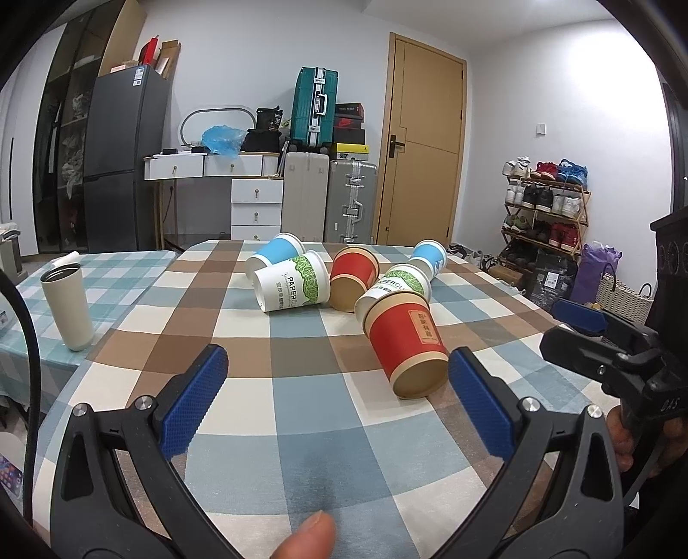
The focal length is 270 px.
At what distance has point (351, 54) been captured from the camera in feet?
6.46

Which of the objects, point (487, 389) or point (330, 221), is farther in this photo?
point (330, 221)

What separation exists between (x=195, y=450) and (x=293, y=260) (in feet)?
0.91

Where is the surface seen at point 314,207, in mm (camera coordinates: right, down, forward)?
(-167, -457, 1842)

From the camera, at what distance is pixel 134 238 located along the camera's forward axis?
5.385 feet

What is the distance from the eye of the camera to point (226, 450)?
160 millimetres

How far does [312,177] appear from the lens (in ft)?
5.78

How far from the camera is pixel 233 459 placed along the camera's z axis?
15.3cm

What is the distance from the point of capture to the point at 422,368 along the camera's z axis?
214 millimetres

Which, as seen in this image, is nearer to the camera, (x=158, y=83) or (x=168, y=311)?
(x=168, y=311)

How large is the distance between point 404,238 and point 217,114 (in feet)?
7.27

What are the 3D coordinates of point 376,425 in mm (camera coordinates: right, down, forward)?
(34, 136, 205)

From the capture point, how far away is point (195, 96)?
5.764 ft

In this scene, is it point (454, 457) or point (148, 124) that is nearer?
point (454, 457)

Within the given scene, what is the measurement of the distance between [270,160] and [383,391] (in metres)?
1.81

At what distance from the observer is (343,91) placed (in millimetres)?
2091

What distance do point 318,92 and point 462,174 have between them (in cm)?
192.0

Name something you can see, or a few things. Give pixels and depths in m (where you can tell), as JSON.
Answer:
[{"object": "red cup", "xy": [406, 343], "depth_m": 0.229}, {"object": "checked tablecloth", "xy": [310, 412], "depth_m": 0.213}, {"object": "beige tumbler", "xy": [69, 307]}]
